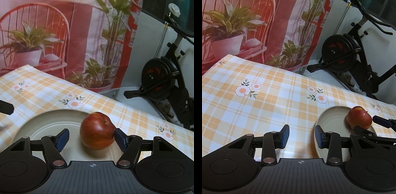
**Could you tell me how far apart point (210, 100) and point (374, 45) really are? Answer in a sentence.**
They're about 153.6 cm apart.

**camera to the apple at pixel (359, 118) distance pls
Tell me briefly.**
Depth: 23.4 cm.

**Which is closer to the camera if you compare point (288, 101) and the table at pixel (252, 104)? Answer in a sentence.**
That's the table at pixel (252, 104).

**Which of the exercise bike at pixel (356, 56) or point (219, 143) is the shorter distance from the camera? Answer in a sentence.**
Point (219, 143) is in front.

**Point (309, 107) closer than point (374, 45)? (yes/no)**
yes

